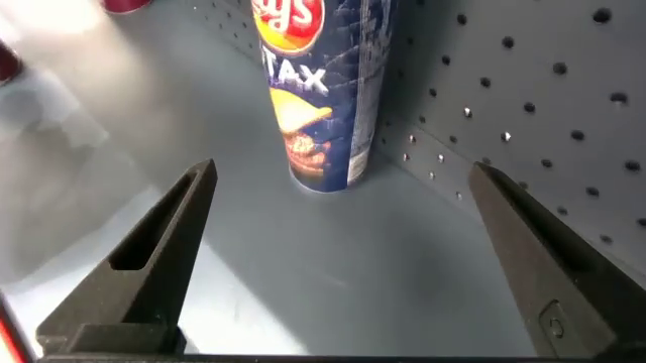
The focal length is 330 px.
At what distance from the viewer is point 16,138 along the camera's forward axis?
0.314 metres

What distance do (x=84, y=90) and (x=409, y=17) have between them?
0.337 metres

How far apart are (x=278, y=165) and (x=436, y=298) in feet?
0.547

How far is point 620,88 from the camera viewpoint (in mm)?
132

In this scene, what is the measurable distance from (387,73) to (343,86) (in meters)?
0.065

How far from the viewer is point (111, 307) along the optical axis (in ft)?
0.219

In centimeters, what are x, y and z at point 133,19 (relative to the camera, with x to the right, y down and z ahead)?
(-22.5, -19.3, 39.1)

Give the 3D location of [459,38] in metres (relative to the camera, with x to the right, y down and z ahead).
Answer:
(0.070, -0.072, 0.167)

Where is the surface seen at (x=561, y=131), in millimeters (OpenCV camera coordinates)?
(118, -24, 161)

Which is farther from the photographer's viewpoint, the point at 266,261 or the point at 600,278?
the point at 266,261

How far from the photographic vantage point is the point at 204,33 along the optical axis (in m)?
0.377

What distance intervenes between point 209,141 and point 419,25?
0.209 metres

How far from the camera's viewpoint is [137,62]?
14.09 inches

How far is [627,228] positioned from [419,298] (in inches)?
5.07

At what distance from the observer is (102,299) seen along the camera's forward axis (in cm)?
6.8

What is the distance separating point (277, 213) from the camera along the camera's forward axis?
0.895ft

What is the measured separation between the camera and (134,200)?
0.280 meters

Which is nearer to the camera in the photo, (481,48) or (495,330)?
(481,48)

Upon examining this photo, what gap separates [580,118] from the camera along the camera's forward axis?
0.151 m

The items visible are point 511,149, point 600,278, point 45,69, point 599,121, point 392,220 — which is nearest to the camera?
point 600,278

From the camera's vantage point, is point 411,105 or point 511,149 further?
point 411,105

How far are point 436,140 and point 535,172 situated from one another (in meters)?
0.065

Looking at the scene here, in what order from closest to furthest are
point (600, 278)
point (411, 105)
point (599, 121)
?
point (600, 278) < point (599, 121) < point (411, 105)
